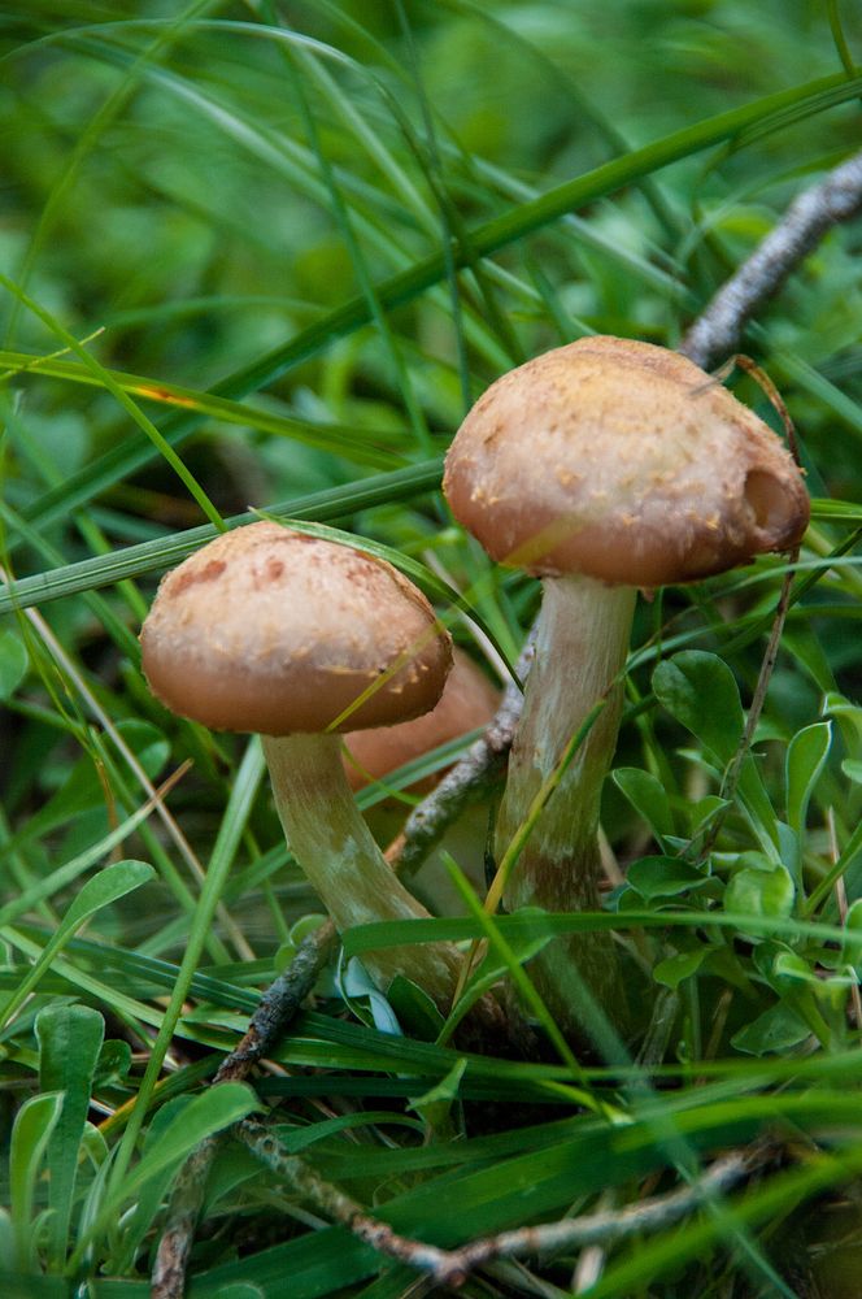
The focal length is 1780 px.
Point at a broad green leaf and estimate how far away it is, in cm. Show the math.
Position in the image: (75, 1086)
Edges: (57, 1268), (70, 1006)
Size in pixels = sqrt((70 - 57)^2 + (1268 - 1006)^2) = 262 px
Actual size: about 3.4 cm
Distance = focal length * actual size / size in pixels = 1780 * 3.4 / 262 = 23.1 cm
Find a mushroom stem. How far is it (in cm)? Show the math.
Position in the image: (577, 796)
Edges: (561, 1026), (577, 574)
Size in pixels = sqrt((577 - 561)^2 + (1026 - 574)^2) = 452 px
Actual size: about 6.3 cm
Distance = focal length * actual size / size in pixels = 1780 * 6.3 / 452 = 24.8 cm
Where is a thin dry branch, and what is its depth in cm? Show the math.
Position in the image: (506, 1239)
Edges: (234, 1134), (763, 1161)
Size in pixels = sqrt((763 - 234)^2 + (1161 - 1134)^2) = 530 px
Actual size: about 6.3 cm
Distance = focal length * actual size / size in pixels = 1780 * 6.3 / 530 = 21.2 cm
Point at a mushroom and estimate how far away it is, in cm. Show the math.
Position in the image: (595, 539)
Edges: (564, 1022), (636, 342)
Size in pixels = sqrt((636 - 564)^2 + (1022 - 342)^2) = 684 px
Actual size: about 8.5 cm
Distance = focal length * actual size / size in pixels = 1780 * 8.5 / 684 = 22.1 cm
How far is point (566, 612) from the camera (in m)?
0.243
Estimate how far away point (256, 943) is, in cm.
28.7
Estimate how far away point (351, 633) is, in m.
0.223
